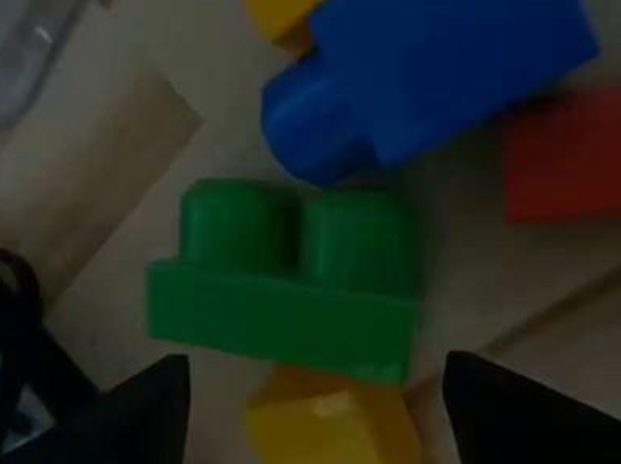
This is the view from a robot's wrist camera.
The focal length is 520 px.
- Given the wrist camera frame, should the end effector be moved up or down to point directly at the green block at (288, 279)? Answer in a sentence.
- To be aimed dead at the green block at (288, 279), I should move in my camera view up.
- Depth to the green block at (288, 279), please. Round it. Answer in a sentence.
- The z-distance from the camera to the green block at (288, 279) is 12 cm.
